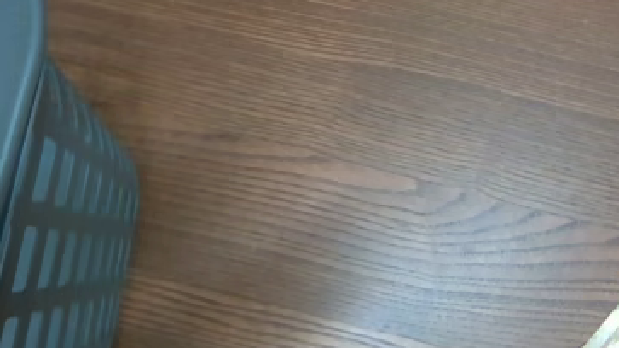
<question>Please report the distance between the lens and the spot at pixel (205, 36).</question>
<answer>Roughly 465 mm.</answer>
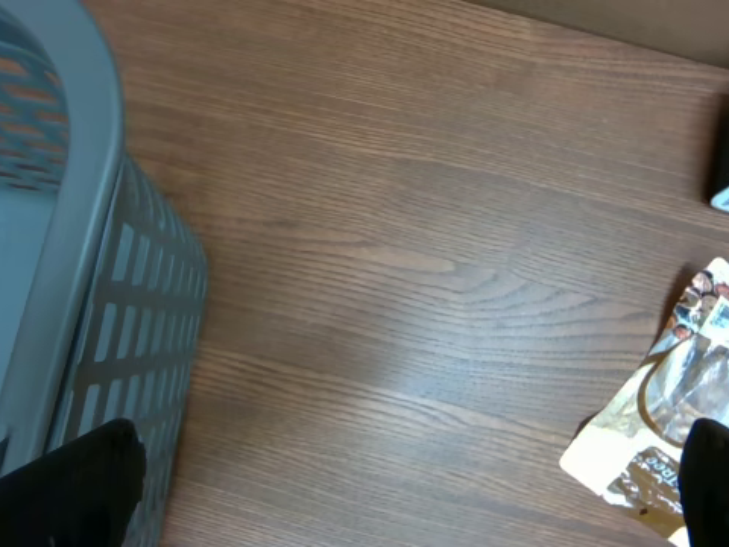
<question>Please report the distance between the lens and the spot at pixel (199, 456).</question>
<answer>Roughly 423 mm.</answer>
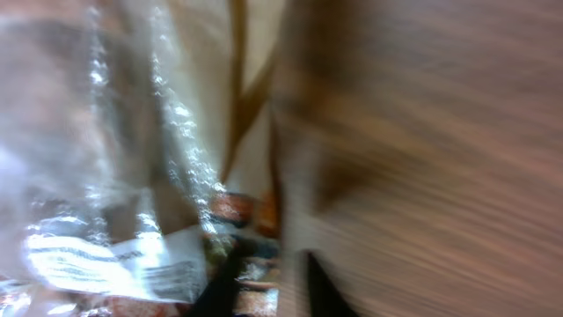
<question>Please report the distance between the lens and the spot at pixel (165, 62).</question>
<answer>Roughly 90 mm.</answer>
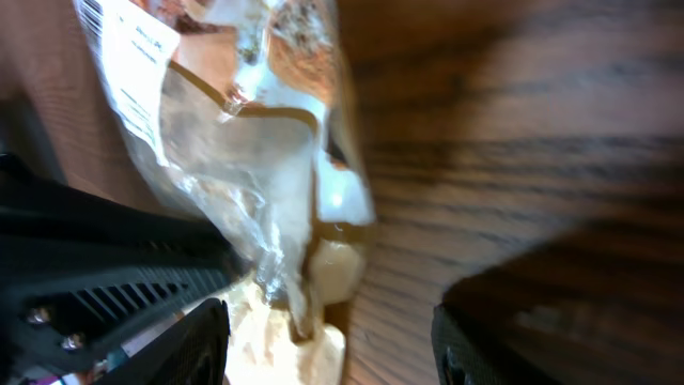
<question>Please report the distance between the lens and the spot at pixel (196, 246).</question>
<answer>Roughly 133 mm.</answer>
